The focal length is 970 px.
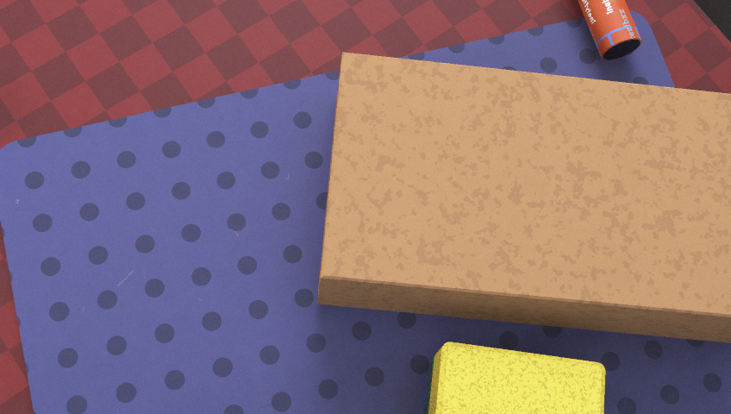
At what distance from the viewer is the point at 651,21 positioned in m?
0.437

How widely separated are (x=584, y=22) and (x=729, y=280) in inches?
5.46

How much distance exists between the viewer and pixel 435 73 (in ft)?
1.217

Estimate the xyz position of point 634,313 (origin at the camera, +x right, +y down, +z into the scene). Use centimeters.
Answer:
(9.9, 3.9, 35.6)

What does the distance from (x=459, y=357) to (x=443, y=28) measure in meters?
0.153

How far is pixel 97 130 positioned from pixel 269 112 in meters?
0.070

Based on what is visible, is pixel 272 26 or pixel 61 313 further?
pixel 272 26

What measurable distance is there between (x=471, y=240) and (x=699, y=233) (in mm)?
86

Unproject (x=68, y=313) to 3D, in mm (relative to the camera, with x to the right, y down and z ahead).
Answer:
(-114, 41, 373)

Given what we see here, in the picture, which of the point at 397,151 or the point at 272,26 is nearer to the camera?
the point at 397,151

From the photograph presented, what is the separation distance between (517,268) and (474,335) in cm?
4.6

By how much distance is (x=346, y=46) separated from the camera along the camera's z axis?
1.380 feet

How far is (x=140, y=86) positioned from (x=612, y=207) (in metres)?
0.198

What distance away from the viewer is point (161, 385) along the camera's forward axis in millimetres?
368

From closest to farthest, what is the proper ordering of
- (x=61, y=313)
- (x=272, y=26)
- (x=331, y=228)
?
(x=331, y=228) < (x=61, y=313) < (x=272, y=26)

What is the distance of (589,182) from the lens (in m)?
0.362

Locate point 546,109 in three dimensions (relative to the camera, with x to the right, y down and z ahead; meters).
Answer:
(0.069, -0.037, 0.370)

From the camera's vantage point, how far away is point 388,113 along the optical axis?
0.364 m

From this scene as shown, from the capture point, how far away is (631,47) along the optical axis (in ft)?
1.375

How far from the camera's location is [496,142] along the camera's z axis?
1.193 ft

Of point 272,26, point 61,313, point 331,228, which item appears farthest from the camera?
point 272,26

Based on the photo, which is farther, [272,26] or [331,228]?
[272,26]

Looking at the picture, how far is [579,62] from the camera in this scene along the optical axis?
0.426 metres
